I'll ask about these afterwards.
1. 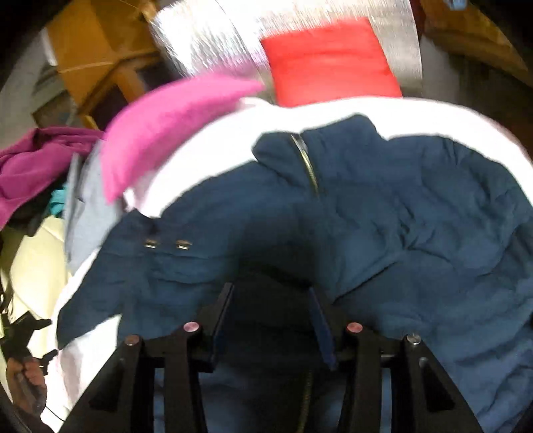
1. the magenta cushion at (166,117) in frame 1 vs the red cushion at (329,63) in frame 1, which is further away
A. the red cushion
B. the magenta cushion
A
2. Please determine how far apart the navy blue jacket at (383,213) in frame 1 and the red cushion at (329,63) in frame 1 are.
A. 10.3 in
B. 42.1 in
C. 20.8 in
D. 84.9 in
C
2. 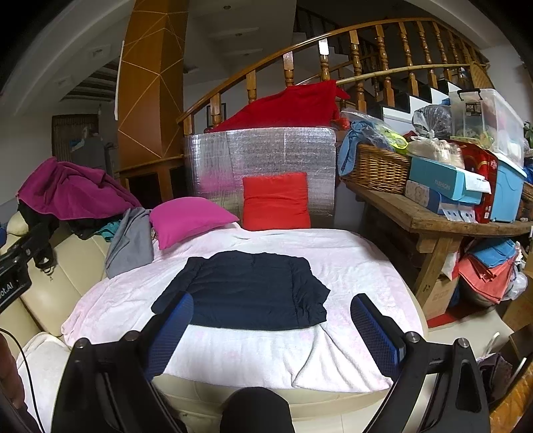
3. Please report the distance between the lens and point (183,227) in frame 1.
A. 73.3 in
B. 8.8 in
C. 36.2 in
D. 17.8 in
B
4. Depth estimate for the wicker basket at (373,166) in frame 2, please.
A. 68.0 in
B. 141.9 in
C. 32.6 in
C
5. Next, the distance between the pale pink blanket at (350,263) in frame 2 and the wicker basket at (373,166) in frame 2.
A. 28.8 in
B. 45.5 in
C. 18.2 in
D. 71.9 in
C
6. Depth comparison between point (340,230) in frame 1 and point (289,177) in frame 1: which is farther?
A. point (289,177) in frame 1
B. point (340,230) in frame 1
A
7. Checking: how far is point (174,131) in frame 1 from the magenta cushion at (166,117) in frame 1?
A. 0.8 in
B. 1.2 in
B
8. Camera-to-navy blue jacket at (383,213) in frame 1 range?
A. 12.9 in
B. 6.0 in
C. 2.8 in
B
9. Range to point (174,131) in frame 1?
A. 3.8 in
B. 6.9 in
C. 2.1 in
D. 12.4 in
D
